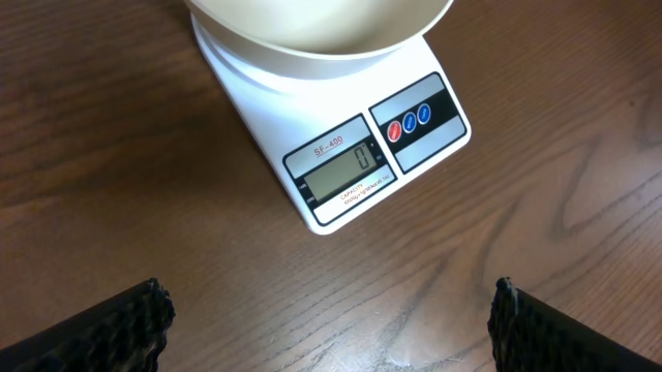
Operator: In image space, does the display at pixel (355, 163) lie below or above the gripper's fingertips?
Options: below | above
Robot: above
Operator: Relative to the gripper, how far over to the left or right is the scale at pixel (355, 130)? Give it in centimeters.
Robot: Right: 1.6 centimeters
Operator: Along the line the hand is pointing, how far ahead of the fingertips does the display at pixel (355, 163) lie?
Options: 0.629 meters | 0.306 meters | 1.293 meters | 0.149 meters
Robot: 0.149 meters
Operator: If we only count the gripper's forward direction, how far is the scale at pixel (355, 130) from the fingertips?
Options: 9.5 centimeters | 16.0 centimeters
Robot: 16.0 centimeters
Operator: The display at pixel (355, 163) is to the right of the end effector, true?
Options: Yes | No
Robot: Yes
